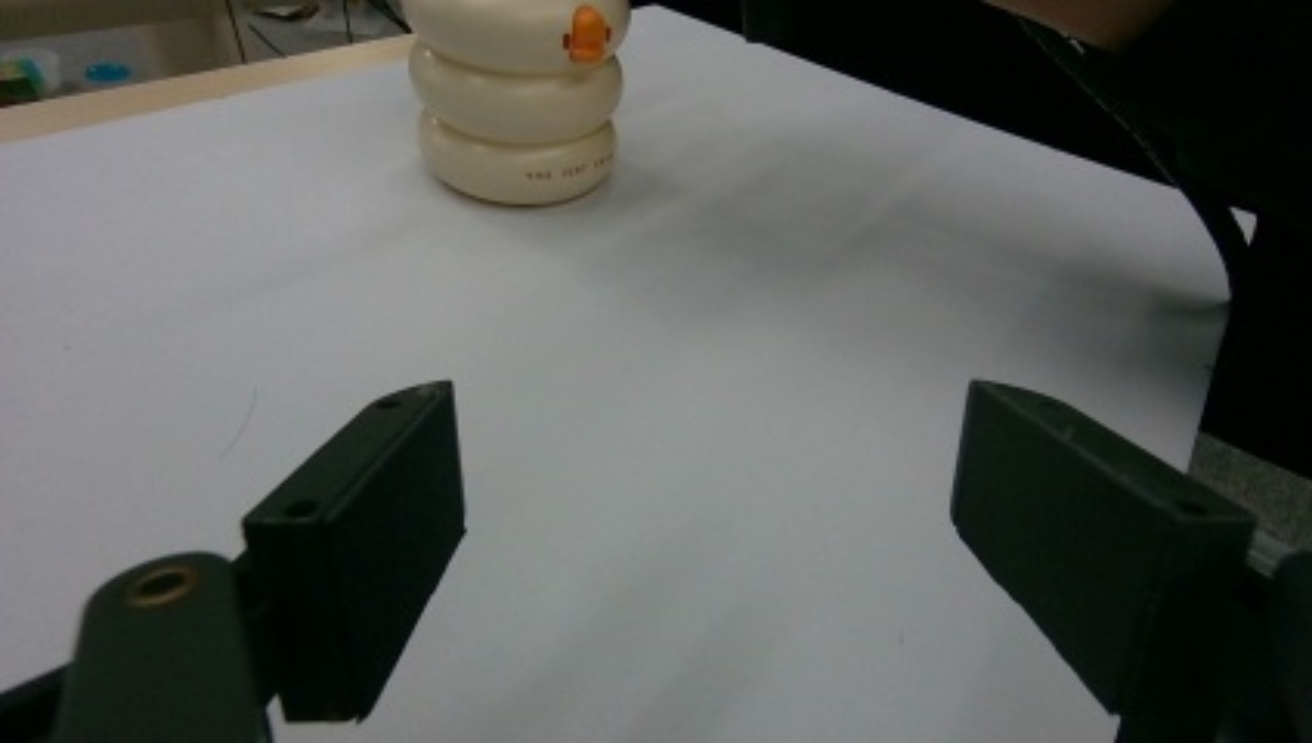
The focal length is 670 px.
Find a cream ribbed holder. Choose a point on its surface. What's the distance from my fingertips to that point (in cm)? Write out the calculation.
Where the fingertips would meet: at (713, 416), depth ≈ 11.4 cm
Cream ribbed holder: at (518, 78), depth ≈ 29.2 cm
Ahead = object depth − fingertip depth = 29.2 − 11.4 = 17.8 cm
Right of the fingertips ≈ -7.0 cm
Down from the fingertips ≈ -13.5 cm
Distance = √(ahead² + right² + down²) = √(17.8² + (-7.0)² + (-13.5)²) = 23.4 cm
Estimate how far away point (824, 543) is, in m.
0.216
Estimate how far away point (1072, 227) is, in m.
0.394
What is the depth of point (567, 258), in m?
0.314
